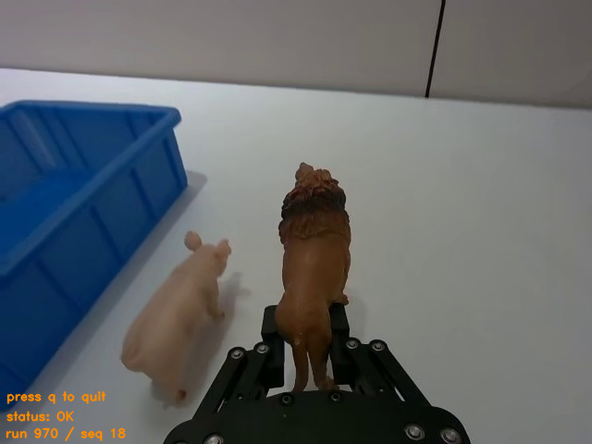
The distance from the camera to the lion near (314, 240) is 16.3 cm.
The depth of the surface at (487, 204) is 29.9 cm.
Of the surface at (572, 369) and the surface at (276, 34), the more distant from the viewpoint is the surface at (276, 34).
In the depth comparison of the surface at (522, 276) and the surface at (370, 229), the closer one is the surface at (522, 276).
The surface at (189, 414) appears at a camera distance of 19.0 cm.
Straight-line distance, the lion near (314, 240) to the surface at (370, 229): 13.7 cm.
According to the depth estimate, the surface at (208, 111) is 46.5 cm from the camera.
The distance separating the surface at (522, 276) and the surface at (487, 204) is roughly 7.5 cm.
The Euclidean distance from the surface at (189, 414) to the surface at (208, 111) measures 37.1 cm.
